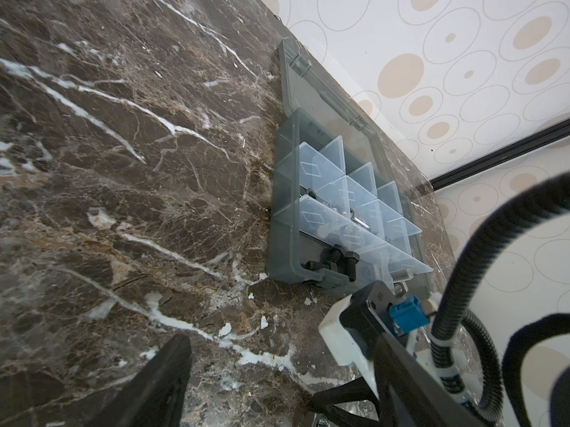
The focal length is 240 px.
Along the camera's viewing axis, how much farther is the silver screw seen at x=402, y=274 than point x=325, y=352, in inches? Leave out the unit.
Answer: 3.5
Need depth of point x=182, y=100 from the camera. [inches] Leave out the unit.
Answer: 9.6
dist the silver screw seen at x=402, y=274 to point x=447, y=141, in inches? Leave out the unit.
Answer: 23.5
